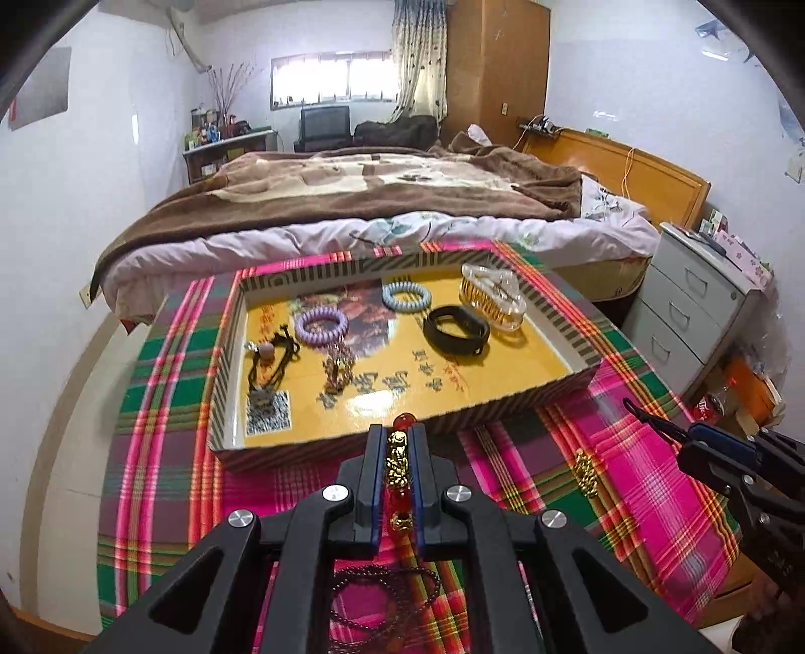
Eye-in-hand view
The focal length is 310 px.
[request] Turned upside down by a half turn, would the image show the tray located at (524, 369) in its left half?
[reply] yes
[request] Suppose the lens faces north horizontally: is the plaid cloth located at (166, 491) more to the west or east of the image centre?
[reply] west
